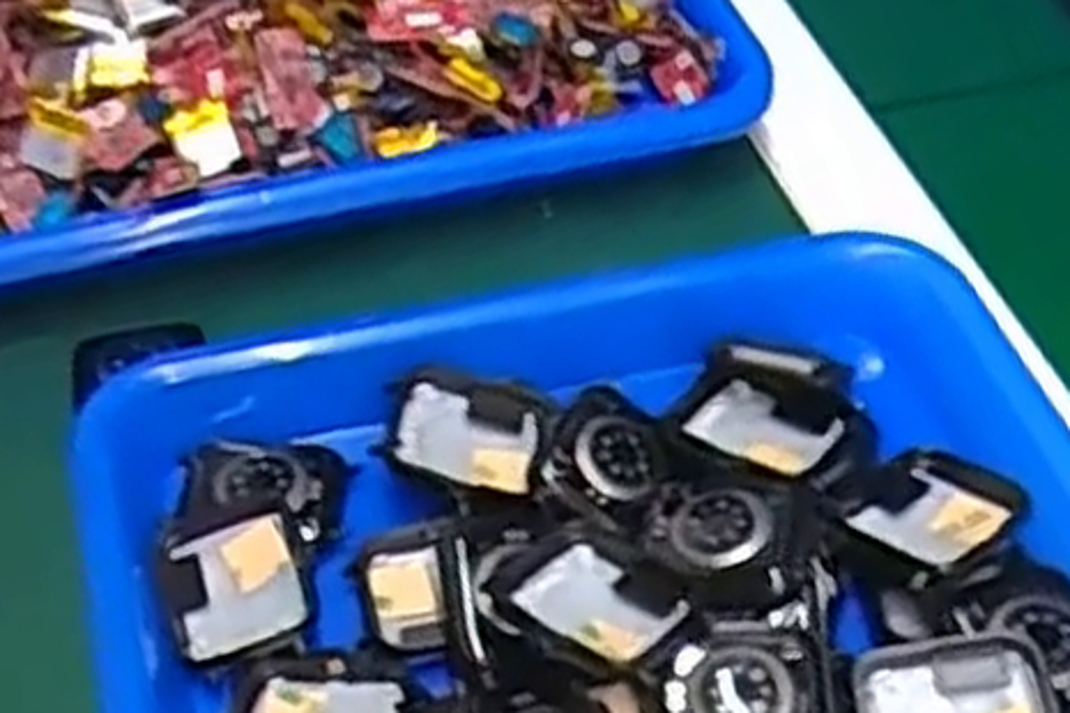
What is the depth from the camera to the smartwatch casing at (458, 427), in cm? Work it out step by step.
Edges: (391, 418), (544, 450)
Real size across the line of sight ≈ 4.2 cm
Size in the image = √((544 − 391)² + (450 − 418)²) = 156 px
Focal length ≈ 1670 px
Distance from the camera = focal length × real size / size in the image = 1670 × 4.2 / 156 = 45.0 cm
